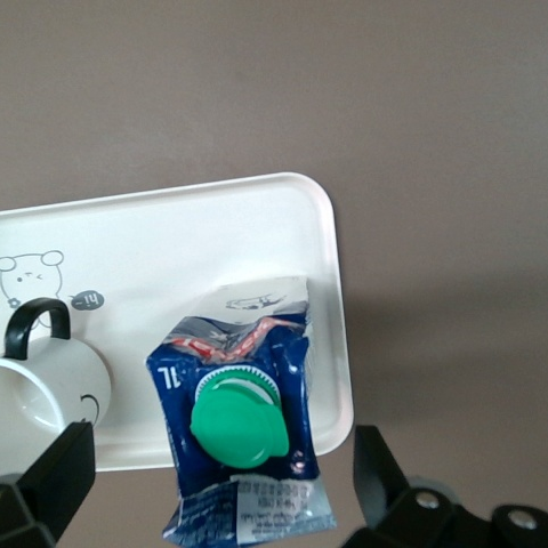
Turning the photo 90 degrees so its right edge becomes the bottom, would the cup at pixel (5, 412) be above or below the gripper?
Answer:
Above.
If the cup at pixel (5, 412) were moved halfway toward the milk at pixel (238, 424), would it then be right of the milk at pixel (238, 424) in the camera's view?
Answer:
No.
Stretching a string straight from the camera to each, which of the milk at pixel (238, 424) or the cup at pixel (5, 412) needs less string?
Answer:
The milk.
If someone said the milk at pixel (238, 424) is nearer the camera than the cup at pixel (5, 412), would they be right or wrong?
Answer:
Right.
